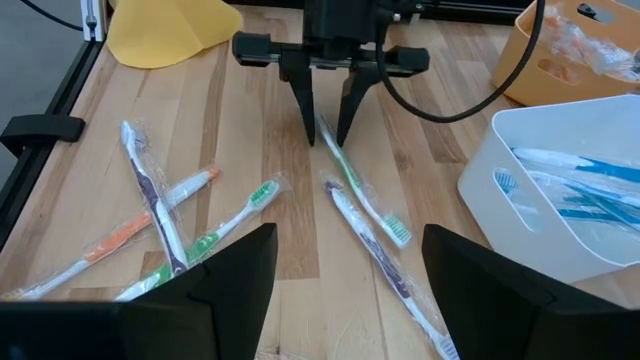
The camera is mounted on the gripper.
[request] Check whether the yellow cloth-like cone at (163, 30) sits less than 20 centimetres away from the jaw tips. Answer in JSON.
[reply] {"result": false}
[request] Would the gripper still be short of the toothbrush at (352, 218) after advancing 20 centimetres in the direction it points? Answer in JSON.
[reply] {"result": false}
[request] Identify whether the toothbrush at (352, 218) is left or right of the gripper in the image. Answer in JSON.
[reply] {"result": "right"}
